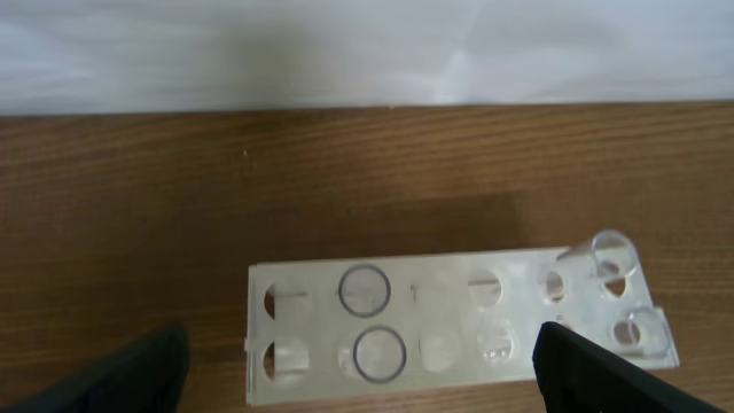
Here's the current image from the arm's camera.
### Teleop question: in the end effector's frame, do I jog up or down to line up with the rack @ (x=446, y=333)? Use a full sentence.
To aim directly at the rack @ (x=446, y=333), the end effector must shift, in its own frame, down.

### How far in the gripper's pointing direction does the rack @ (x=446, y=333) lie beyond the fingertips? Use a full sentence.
The remaining forward travel before the fingers are even with the rack @ (x=446, y=333) is 4.7 centimeters.

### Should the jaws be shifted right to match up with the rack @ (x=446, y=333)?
Yes.

